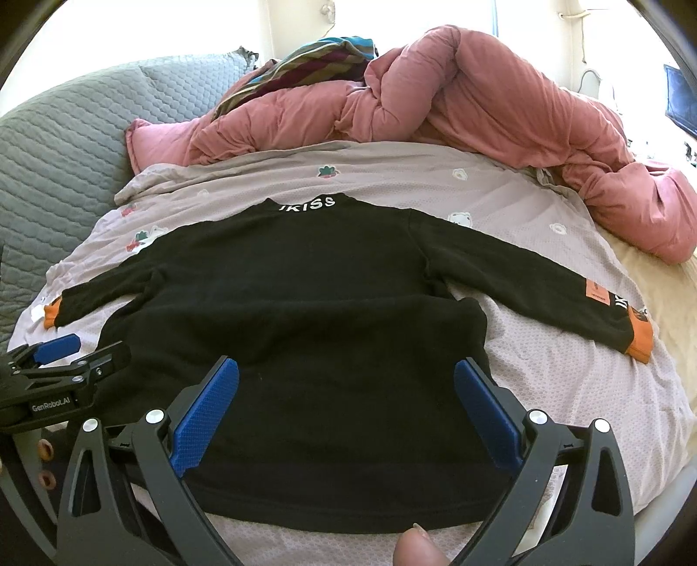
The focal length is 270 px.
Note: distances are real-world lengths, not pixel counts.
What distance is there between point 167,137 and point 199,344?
0.866 m

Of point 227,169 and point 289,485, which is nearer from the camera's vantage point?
point 289,485

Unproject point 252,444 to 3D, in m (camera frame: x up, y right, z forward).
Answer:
(-0.116, -0.068, 0.162)

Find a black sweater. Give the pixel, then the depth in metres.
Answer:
(314, 331), 0.225 metres

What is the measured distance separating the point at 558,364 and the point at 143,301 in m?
0.478

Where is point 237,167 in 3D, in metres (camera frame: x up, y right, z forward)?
(0.308, -0.284, 0.607)

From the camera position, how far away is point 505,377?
7.35 inches

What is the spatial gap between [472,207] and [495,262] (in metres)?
0.155

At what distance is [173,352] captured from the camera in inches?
8.68

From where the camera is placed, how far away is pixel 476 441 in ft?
0.496

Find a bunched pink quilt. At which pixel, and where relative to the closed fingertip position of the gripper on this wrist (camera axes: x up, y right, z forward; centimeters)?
[501,118], offset (40.7, 34.1, 30.0)

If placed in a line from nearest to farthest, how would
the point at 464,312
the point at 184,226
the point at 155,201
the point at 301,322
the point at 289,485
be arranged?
the point at 289,485 → the point at 464,312 → the point at 301,322 → the point at 184,226 → the point at 155,201

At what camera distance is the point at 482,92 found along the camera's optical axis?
0.409 metres

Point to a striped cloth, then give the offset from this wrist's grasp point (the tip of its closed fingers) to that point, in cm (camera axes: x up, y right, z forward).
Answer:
[314,57], offset (66.4, -8.9, 40.0)

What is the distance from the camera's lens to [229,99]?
600 mm

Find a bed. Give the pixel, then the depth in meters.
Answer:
(566,375), 0.175 meters

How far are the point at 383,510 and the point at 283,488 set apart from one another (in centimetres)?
6.7

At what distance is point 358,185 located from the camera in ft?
1.539

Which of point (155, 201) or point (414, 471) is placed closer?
point (414, 471)

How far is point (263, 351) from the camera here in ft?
0.729

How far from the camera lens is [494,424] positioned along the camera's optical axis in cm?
7.1
